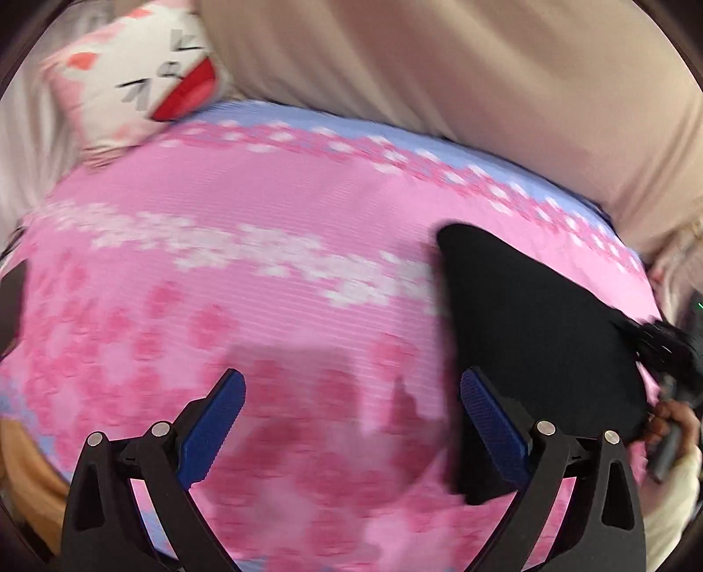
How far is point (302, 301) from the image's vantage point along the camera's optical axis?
0.713 ft

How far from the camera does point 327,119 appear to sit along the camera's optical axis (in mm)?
466

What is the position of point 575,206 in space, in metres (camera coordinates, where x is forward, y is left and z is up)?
(0.462, -0.531, 0.212)

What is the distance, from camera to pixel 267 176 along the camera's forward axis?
1.032 ft

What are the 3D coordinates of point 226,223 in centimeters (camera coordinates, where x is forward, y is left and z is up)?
(25.6, 13.2, 7.5)

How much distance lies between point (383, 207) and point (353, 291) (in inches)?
5.29

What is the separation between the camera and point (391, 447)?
162 mm

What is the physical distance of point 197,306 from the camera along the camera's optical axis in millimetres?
197

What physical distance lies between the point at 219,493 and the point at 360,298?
0.185 meters

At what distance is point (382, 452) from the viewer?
6.26 inches

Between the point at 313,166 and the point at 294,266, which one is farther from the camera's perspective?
the point at 313,166

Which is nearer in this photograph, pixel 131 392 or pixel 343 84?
pixel 131 392

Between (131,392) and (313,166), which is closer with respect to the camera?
(131,392)

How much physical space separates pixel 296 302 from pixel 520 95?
0.472 meters

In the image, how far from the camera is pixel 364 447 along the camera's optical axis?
160 mm

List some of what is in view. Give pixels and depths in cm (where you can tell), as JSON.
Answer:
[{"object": "black pants", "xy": [527, 317]}, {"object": "pink rose bedsheet", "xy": [264, 264], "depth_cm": 23.2}, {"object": "cat-face pillow", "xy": [136, 84]}]

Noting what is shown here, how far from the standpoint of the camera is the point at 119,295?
183mm

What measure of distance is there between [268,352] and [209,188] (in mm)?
233
